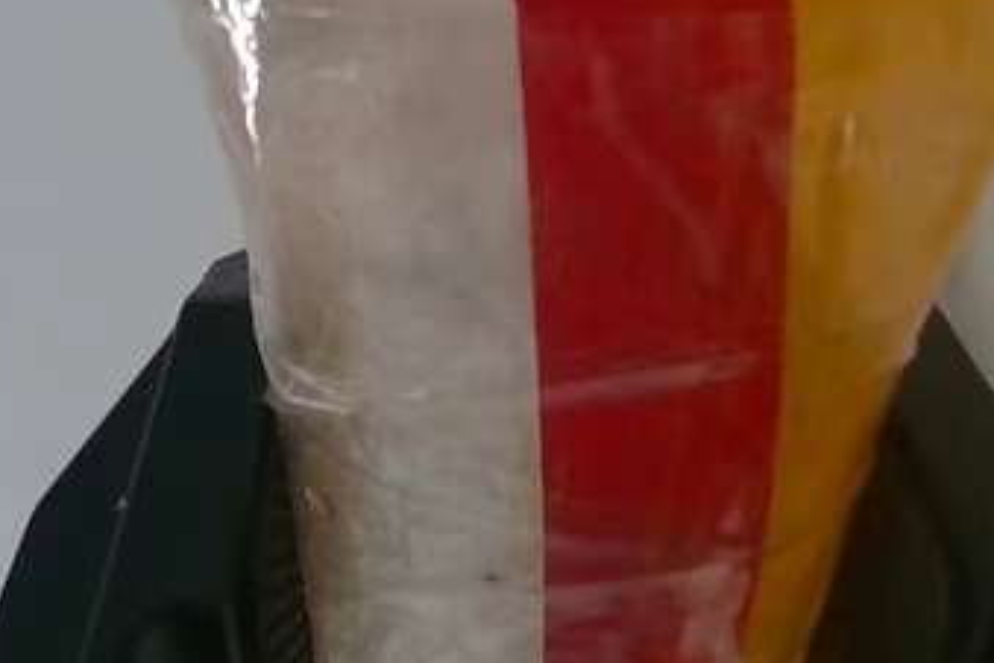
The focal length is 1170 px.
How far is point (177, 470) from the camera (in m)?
0.07
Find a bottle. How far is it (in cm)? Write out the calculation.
Position in the image: (652, 321)
Edge pixels: (233, 158), (992, 158)
Span in pixels = 992 - 233 = 759 px
Actual span: about 4.1 cm
Depth = focal length * actual span / span in pixels = 1170 * 4.1 / 759 = 6.3 cm
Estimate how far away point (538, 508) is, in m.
0.07
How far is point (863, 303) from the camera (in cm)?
6.3
